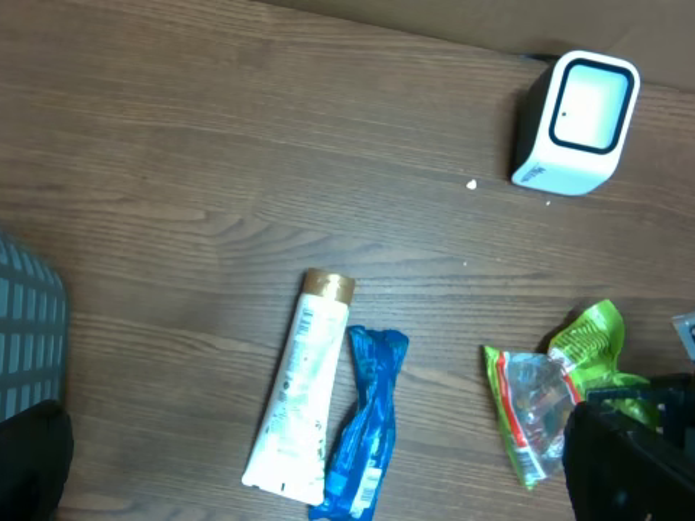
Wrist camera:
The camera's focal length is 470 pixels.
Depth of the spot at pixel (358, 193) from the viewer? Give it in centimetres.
Its depth is about 50.8cm.
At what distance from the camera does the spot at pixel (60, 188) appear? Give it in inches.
Maybe 18.1in.
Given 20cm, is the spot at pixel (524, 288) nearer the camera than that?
nope
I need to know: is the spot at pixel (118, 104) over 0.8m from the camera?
nope
